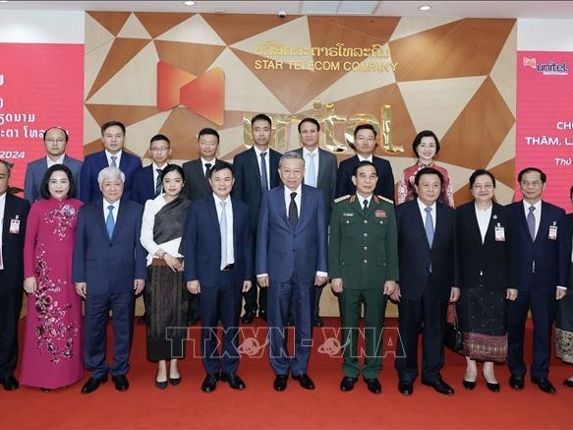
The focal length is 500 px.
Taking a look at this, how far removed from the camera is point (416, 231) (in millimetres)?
3492

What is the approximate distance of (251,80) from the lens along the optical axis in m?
6.08

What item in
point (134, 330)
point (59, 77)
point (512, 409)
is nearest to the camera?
point (512, 409)

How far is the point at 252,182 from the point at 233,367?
1507 millimetres

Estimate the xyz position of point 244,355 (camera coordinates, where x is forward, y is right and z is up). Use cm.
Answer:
(401, -34, -113)

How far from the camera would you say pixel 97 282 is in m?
3.44

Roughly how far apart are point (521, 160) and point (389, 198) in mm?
2895

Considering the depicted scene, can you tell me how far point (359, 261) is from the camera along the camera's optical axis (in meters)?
3.44

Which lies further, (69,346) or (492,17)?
(492,17)

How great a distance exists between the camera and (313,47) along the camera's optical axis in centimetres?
605

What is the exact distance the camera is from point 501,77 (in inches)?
241

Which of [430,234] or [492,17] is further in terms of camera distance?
[492,17]

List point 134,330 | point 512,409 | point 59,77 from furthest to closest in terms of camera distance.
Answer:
point 59,77 > point 134,330 > point 512,409

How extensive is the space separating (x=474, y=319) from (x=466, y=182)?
2.96 m

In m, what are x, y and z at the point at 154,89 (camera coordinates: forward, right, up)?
(6.05, -1.59, 1.52)

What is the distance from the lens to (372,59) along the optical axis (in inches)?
240

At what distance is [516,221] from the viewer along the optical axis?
370 centimetres

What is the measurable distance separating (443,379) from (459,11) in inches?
169

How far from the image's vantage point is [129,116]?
602cm

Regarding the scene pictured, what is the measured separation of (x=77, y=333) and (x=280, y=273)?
60.0 inches

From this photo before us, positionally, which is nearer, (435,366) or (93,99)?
(435,366)

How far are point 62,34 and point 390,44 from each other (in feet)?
13.0

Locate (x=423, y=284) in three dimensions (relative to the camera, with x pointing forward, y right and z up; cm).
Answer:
(346, 95, -48)
